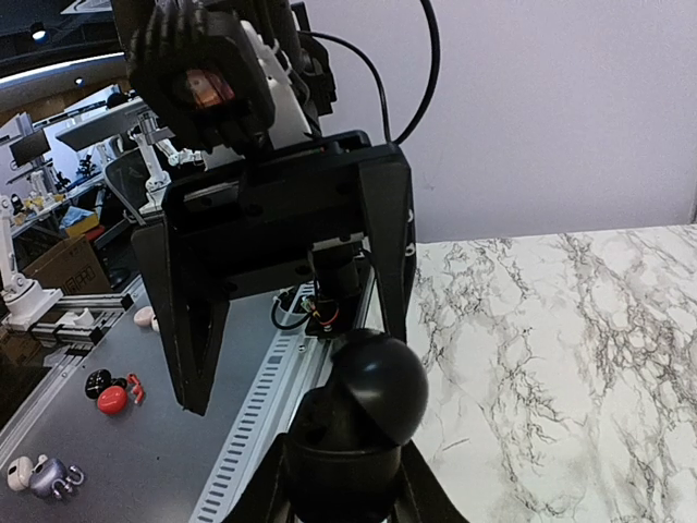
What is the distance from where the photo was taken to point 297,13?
419 millimetres

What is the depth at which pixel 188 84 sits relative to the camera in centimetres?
9.8

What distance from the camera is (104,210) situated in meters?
2.898

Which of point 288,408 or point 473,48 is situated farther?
point 473,48

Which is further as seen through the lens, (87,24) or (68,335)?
(87,24)

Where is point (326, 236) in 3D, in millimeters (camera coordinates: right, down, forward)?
(-7, -11, 188)

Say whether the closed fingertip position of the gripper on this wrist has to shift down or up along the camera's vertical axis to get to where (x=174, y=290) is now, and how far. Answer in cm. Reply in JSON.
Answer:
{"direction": "up", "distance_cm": 4.0}

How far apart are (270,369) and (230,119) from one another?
0.411m

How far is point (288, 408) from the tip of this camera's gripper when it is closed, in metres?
0.348

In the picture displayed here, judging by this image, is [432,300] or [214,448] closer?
[214,448]

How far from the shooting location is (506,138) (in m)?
0.614

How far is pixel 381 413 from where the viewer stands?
0.204 ft

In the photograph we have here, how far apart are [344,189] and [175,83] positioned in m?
0.081

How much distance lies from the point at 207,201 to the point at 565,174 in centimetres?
68.0

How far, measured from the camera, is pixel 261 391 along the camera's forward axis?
44.3cm

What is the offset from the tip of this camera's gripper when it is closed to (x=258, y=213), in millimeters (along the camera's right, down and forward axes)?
(-36, -71, 64)

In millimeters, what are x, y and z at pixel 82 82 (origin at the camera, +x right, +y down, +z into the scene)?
(-3663, -2515, 4070)

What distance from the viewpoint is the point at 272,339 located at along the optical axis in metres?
0.529

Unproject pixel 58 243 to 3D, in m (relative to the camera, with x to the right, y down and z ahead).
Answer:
(-2.294, -0.127, 2.474)

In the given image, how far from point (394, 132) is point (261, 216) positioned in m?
0.563

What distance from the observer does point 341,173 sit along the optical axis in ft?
0.485

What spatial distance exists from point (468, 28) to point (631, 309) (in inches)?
19.99

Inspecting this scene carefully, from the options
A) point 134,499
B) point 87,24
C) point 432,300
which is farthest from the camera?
point 87,24

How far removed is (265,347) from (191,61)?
0.468 metres

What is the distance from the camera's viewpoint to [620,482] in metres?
0.231

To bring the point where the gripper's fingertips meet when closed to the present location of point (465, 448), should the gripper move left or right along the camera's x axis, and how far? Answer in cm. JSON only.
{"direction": "right", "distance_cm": 12.1}

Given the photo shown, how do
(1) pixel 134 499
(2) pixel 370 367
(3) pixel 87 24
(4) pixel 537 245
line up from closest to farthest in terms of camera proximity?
(2) pixel 370 367 < (1) pixel 134 499 < (4) pixel 537 245 < (3) pixel 87 24
